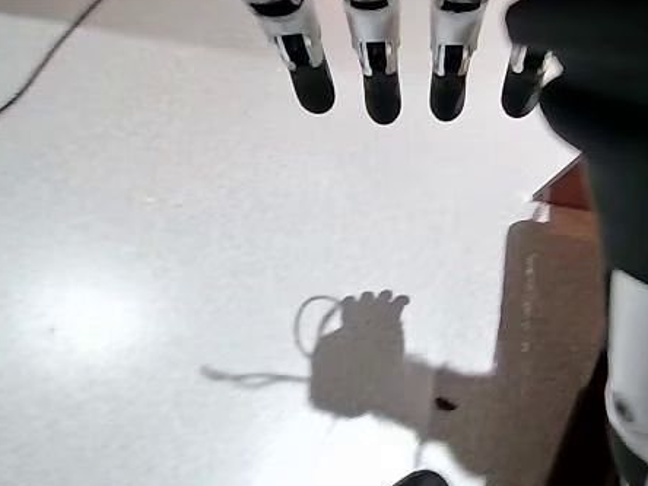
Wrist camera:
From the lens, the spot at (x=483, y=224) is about 636 mm away.
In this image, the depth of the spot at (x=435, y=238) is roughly 628 mm.
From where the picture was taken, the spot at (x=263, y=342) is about 580 mm away.
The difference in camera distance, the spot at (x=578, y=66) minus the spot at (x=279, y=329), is -526 mm.
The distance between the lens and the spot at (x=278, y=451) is 534 mm.
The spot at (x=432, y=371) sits 559 mm from the camera.
